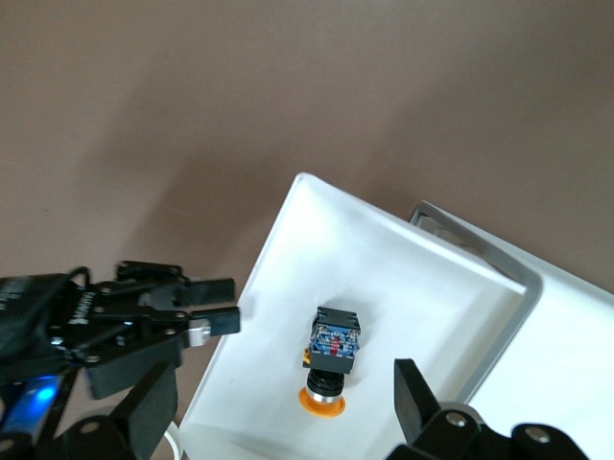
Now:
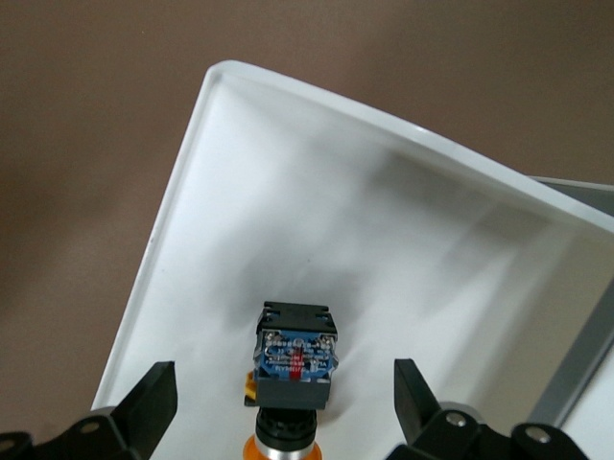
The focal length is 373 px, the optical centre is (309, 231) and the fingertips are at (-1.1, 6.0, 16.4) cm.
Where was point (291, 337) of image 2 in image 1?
[333, 329]
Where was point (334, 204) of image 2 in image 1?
[364, 251]
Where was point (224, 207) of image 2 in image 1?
[299, 248]
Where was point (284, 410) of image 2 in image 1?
[325, 372]
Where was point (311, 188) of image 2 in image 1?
[352, 240]
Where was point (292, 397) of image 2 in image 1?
[330, 364]
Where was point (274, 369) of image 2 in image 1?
[322, 347]
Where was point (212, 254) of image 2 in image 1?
[289, 275]
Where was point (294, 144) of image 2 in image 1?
[341, 215]
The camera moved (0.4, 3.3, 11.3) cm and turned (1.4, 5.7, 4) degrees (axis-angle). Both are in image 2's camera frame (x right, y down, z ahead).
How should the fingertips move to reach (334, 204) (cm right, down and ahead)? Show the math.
Same point in image 1: (364, 251)
Lens distortion: small
Without the rotation = (364, 251) rotated by (-1.4, -5.7, -4) degrees = (328, 257)
Disparity in y = 257 - 204 = 53 px
Pixels from centre = 257 - 231 = 26 px
Depth = (focal length × move down - pixels from centre × move ahead) / disparity = (373 × 3.3 - 26 × 11.3) / 53 = (1230.9 - 293.8) / 53 = 937.1 / 53 = 17.7 cm
Right of the camera = (x - centre x) × depth / focal length = (334 - 309) × 17.7 / 373 = 1.2 cm
Down from the camera = (y - centre y) × depth / focal length = (204 - 231) × 17.7 / 373 = -1.3 cm
From the fingertips = (right, down, depth) - fingertips = (1.2, -1.3, 17.7) - (-1.1, 6.0, 16.4) = (2.3, -7.3, 1.3) cm
Between the fingers? no
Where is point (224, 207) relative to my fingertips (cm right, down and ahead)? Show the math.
Same point in image 1: (299, 248)
Lens distortion: small
Without the rotation = (299, 248) rotated by (-1.4, -5.7, -4) degrees = (263, 259)
Disparity in y = 259 - 207 = 52 px
Pixels from centre = 259 - 231 = 28 px
Depth = (focal length × move down - pixels from centre × move ahead) / disparity = (373 × 3.3 - 28 × 11.3) / 52 = (1230.9 - 316.4) / 52 = 914.5 / 52 = 17.6 cm
Right of the camera = (x - centre x) × depth / focal length = (224 - 309) × 17.6 / 373 = -4.0 cm
Down from the camera = (y - centre y) × depth / focal length = (207 - 231) × 17.6 / 373 = -1.1 cm
From the fingertips = (right, down, depth) - fingertips = (-4.0, -1.1, 17.6) - (-1.1, 6.0, 16.4) = (-2.9, -7.1, 1.2) cm
Between the fingers? no
